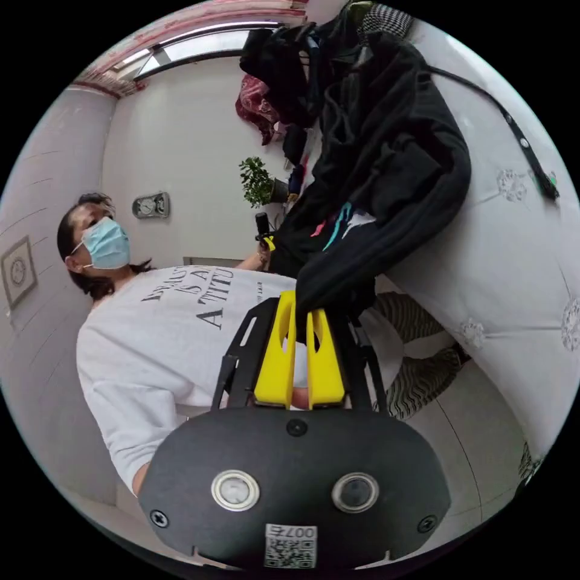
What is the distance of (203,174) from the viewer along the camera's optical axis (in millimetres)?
1744

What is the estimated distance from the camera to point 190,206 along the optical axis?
1.939m

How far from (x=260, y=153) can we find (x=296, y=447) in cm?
257.3

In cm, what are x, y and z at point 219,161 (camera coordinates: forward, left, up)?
(169.4, 94.1, 176.6)

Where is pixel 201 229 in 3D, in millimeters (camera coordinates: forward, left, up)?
(2141, 1287, 954)

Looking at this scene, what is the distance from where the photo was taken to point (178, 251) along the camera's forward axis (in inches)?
88.68

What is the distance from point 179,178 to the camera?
169.9 cm

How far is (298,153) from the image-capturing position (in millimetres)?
1237

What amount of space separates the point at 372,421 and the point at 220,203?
2541mm

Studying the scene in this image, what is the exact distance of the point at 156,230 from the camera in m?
2.014

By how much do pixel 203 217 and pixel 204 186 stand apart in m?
0.444

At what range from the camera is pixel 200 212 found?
2.007 m

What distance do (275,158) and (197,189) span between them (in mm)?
1128

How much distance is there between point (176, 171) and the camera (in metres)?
1.638

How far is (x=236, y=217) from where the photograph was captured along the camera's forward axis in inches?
83.41

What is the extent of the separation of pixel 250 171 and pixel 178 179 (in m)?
1.184

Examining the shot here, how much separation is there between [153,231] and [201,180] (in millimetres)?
1106

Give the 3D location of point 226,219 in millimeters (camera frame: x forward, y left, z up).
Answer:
(2115, 893, 1060)
